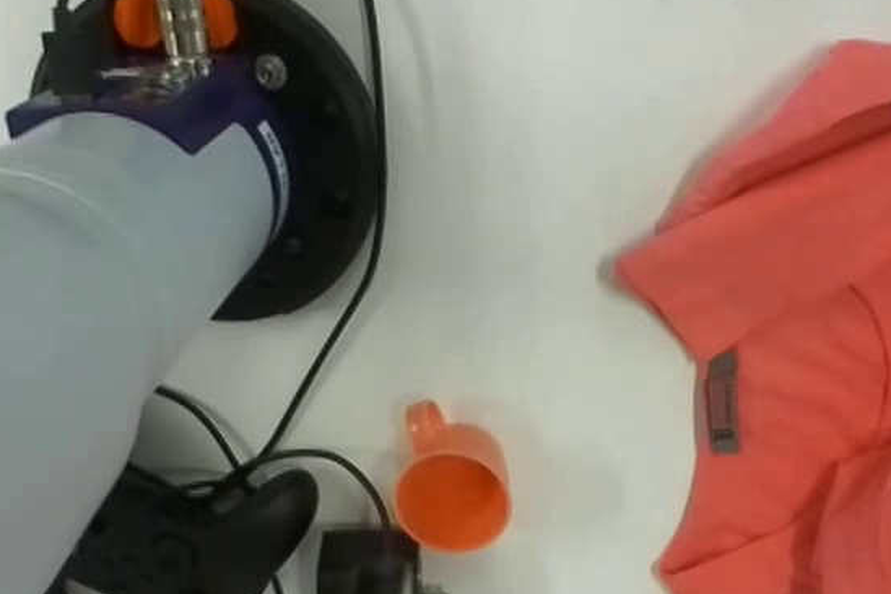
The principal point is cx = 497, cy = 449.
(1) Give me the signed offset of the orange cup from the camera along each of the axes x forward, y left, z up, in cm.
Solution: (60.2, 2.3, -2.0)
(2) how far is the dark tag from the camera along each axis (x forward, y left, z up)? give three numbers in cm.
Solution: (57.8, -10.8, 2.6)
